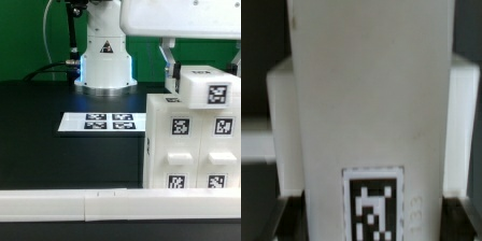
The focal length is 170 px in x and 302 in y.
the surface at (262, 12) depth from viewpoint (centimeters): 21.3
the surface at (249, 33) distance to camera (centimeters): 21.8
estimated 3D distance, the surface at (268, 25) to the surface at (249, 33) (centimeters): 2.7
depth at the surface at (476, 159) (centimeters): 24.4
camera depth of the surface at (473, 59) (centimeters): 21.9
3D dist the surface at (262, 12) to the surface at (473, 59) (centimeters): 27.1
